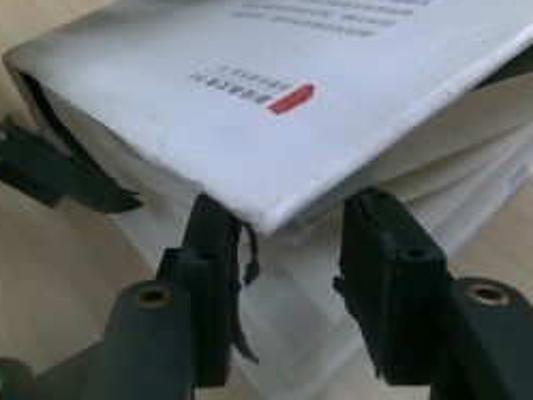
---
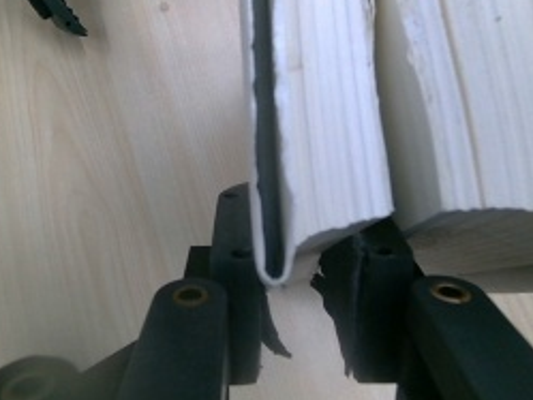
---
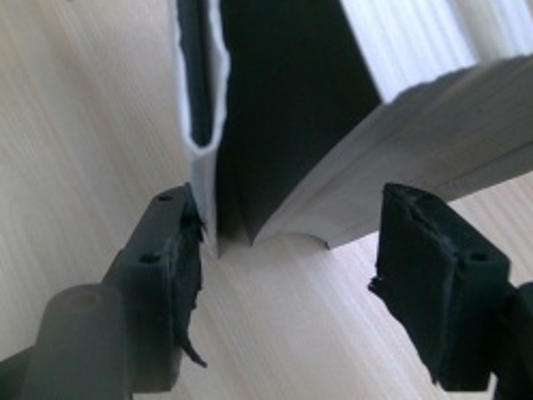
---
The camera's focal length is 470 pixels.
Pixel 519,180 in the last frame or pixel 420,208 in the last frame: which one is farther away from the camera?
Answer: pixel 519,180 in the last frame
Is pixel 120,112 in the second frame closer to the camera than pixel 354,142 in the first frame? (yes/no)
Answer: no
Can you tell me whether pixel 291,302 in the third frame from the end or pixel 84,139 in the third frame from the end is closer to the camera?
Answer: pixel 291,302 in the third frame from the end
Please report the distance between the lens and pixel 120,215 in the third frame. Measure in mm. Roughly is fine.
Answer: 254
